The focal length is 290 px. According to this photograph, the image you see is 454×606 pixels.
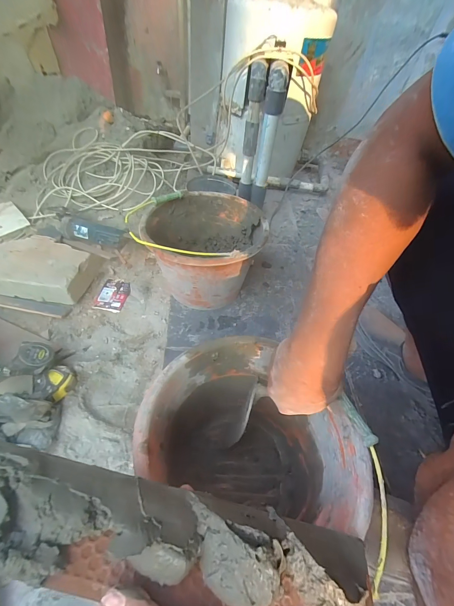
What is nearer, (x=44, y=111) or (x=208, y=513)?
(x=208, y=513)

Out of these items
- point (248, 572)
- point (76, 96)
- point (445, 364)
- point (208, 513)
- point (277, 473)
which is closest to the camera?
point (248, 572)

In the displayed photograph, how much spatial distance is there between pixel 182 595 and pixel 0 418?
1.620 feet

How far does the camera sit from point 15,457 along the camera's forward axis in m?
0.25

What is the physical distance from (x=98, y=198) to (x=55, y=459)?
3.660 feet

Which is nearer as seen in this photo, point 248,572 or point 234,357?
point 248,572

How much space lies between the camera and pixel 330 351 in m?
0.27

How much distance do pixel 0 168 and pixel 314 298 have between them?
1693 mm

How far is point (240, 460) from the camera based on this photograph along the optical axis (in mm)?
500

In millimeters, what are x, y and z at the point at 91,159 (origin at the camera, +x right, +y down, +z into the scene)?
(-590, -625, 1263)

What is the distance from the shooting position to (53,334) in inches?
29.24

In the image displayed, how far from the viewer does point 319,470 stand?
1.334 feet

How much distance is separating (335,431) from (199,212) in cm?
59.6

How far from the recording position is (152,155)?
4.072ft

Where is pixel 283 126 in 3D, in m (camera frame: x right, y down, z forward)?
(0.199, -0.620, 1.018)

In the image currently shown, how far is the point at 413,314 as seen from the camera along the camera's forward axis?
16.45 inches

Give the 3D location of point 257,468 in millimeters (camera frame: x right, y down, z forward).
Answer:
(51, 280, 492)

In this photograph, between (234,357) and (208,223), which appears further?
(208,223)

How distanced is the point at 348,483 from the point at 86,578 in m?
0.28

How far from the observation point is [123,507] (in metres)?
0.24

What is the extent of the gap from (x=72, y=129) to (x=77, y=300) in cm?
103.7

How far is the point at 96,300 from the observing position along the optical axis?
2.744 feet

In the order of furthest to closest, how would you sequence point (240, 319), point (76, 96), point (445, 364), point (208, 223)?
1. point (76, 96)
2. point (208, 223)
3. point (240, 319)
4. point (445, 364)
